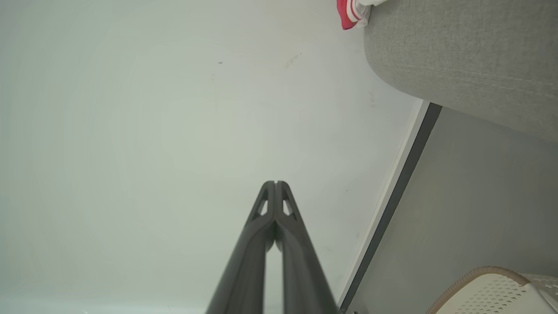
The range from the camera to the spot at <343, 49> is 0.488 m.
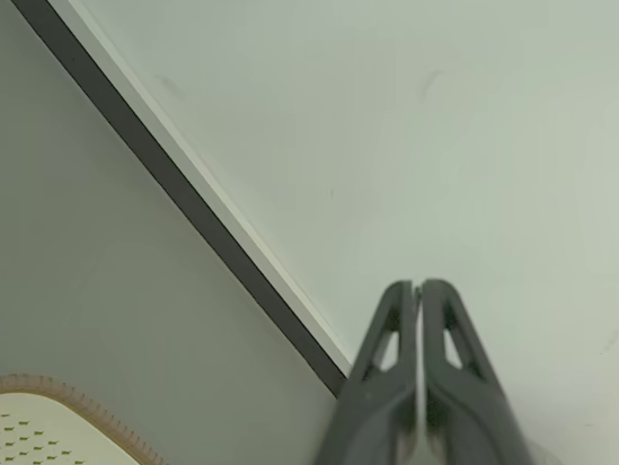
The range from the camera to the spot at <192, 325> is 0.713 m.
